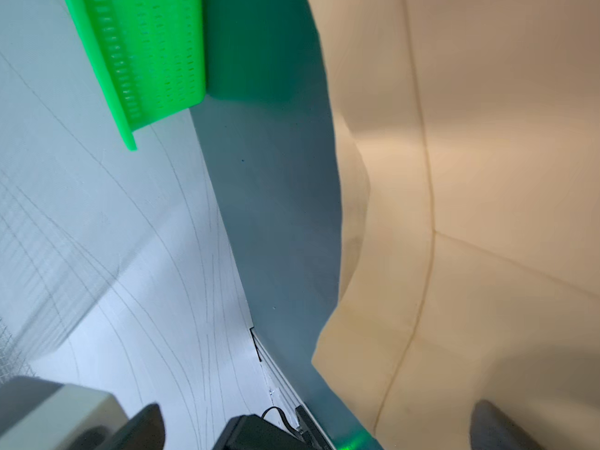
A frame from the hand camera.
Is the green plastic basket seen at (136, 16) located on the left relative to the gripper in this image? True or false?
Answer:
true
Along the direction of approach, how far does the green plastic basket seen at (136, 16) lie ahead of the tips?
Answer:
Something like 209 millimetres.
